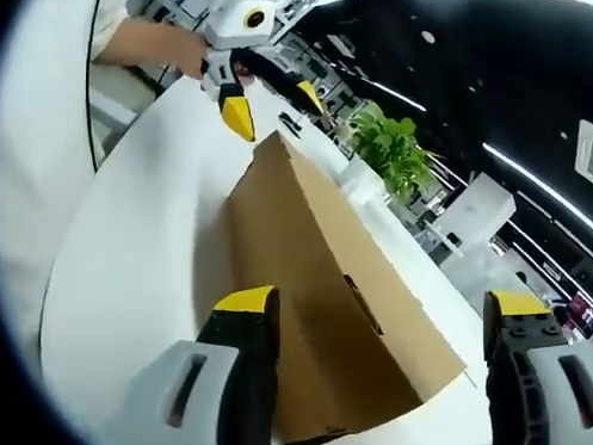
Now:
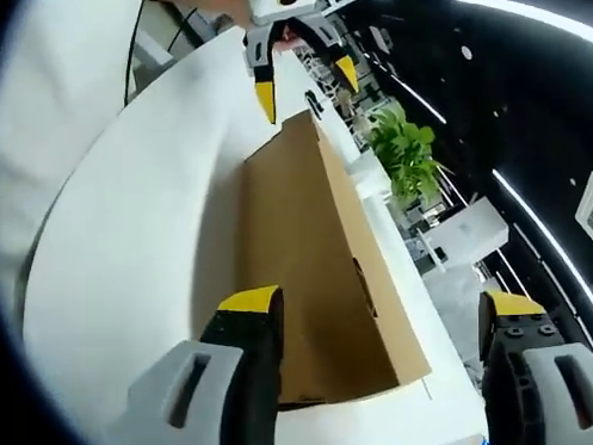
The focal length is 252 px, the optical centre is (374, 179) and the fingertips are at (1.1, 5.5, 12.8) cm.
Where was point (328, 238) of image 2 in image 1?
[316, 258]
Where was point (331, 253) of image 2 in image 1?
[321, 274]
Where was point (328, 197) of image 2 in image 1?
[309, 216]
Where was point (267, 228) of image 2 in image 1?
[259, 262]
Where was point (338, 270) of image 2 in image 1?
[331, 290]
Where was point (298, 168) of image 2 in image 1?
[276, 193]
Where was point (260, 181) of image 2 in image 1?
[245, 216]
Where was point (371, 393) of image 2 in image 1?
[395, 416]
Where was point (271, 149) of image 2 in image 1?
[248, 180]
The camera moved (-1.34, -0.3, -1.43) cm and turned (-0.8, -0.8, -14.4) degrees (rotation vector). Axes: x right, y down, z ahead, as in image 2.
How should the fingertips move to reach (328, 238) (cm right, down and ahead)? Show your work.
Same point in image 1: (316, 258)
Lens distortion: too large to triangulate
Depth by eye ~ 16.8 cm
Right of the camera = (x - centre x) * depth / focal length = (328 - 374) * 16.8 / 252 = -3.1 cm
Down from the camera = (y - centre y) * depth / focal length = (238 - 179) * 16.8 / 252 = 3.9 cm
Offset = (right, down, depth) - fingertips = (-3.1, 3.9, 16.8) - (1.1, 5.5, 12.8) = (-4.2, -1.6, 4.0) cm
Between the fingers? no
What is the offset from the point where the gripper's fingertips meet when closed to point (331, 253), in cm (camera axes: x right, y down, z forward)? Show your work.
Same point in image 1: (321, 274)
Lens distortion: too large to triangulate
Depth by eye ~ 15.9 cm
Right of the camera ~ -2.9 cm
Down from the camera ~ 4.8 cm
Offset = (right, down, depth) - fingertips = (-2.9, 4.8, 15.9) - (1.1, 5.5, 12.8) = (-4.0, -0.7, 3.1) cm
Between the fingers? no
